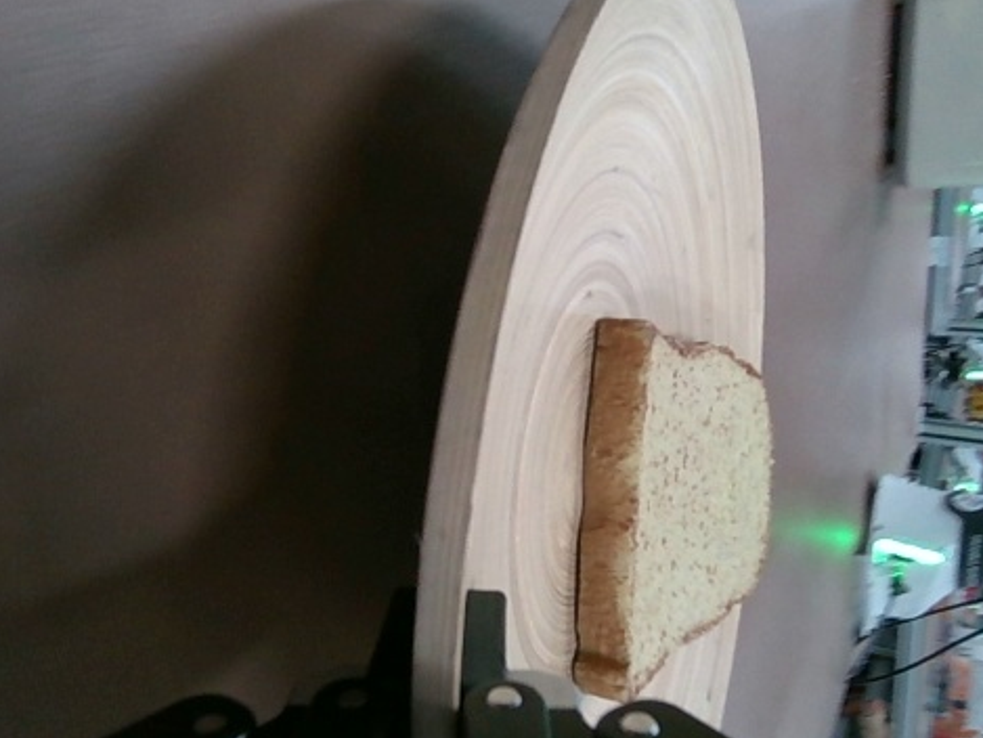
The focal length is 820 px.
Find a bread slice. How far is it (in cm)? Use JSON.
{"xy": [673, 529], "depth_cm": 25.8}
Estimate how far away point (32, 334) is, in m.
0.133
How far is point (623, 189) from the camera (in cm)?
22.8
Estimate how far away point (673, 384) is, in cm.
25.2
